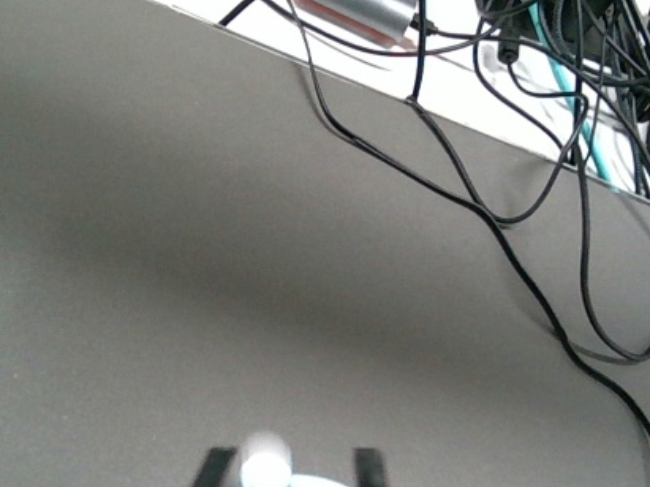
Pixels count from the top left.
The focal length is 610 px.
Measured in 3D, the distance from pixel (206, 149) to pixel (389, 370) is 169 millimetres.
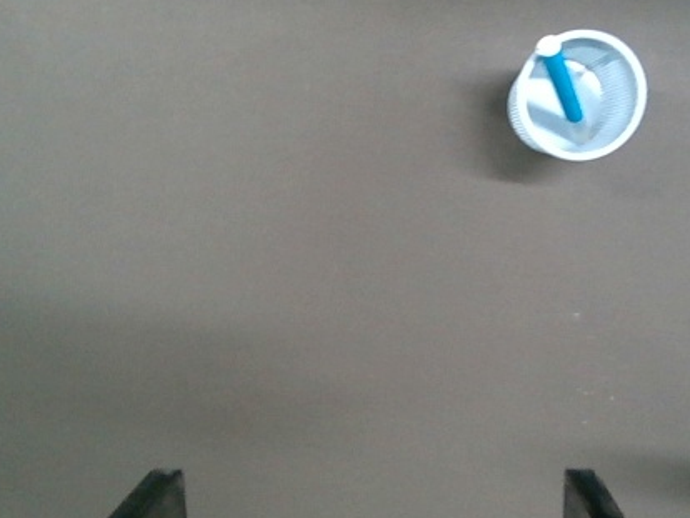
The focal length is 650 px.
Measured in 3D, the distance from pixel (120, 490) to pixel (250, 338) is 200 millimetres.
